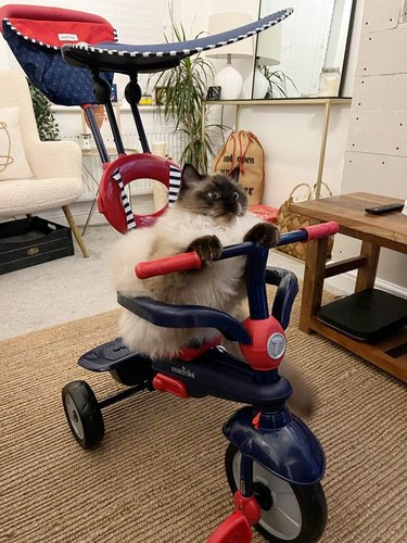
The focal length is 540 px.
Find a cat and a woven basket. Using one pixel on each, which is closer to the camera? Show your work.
Cat: pixel (180, 234), depth ≈ 98.1 cm
Woven basket: pixel (297, 223), depth ≈ 242.1 cm
Compare the depths: 98.1 < 242.1
Closer: cat
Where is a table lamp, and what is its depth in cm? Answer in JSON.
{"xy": [230, 52], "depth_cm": 278.2}
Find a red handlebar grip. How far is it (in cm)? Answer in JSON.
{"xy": [168, 265], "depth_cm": 83.9}
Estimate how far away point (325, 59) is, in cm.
250.8
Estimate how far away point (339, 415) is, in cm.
138.7
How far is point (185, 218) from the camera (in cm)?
101.7
